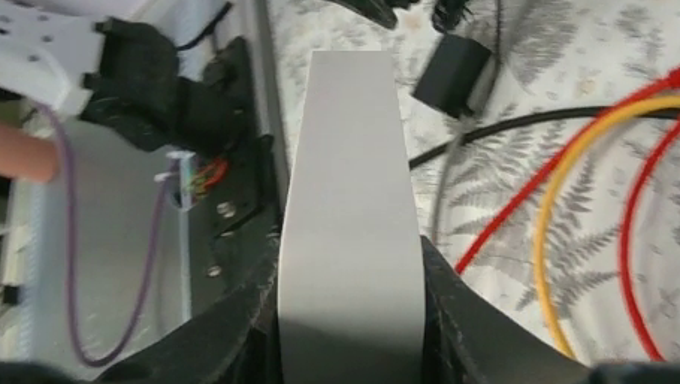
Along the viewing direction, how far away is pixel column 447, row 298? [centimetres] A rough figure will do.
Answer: 10 centimetres.
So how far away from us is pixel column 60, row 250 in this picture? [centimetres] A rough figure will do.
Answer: 83 centimetres.
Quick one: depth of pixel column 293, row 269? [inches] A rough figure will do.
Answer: 4 inches.
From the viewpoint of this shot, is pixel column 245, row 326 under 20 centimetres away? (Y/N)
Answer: Y.
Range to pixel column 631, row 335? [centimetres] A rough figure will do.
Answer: 31 centimetres.
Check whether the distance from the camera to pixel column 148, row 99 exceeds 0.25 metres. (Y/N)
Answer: Y.
